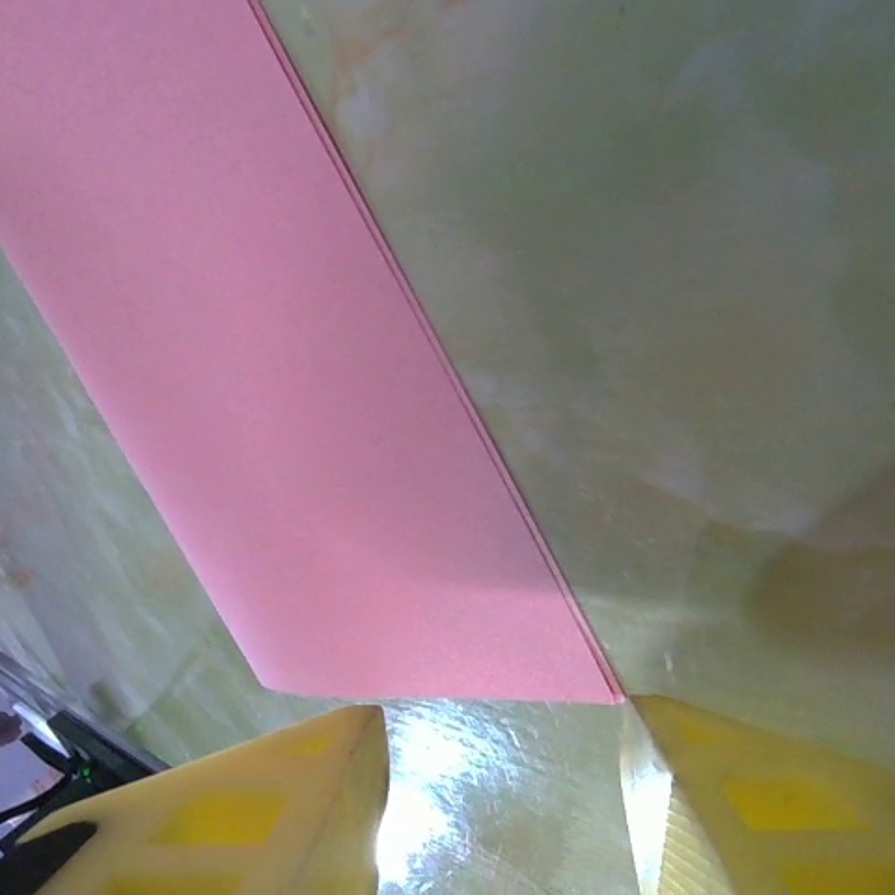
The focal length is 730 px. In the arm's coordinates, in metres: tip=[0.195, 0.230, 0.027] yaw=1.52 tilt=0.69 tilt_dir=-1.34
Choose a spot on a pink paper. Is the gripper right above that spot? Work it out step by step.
Pink paper: at (146, 163)
Where the gripper would land: (569, 655)
Offset right in the picture ≈ -0.072 m
Offset up in the picture ≈ 0.059 m
Picture right, in the arm's axes = (cos(yaw), sin(yaw)) = (cos(1.52), sin(1.52)) = (0.051, 0.999)
Picture up, in the arm's axes = (-sin(yaw), cos(yaw)) = (-0.999, 0.051)
Move = offset right × picture right + offset up × picture up = -0.072 × (0.051, 0.999) + 0.059 × (-0.999, 0.051) = (-0.063, -0.069) m
Goal = tip + move = (0.195, 0.230) + (-0.063, -0.069) = (0.132, 0.161) m
Length of the move = √((-0.063)² + (-0.069)²) = 0.093 m
Lined up (within 0.02 m)? 0.093 ≥ 0.02, so no
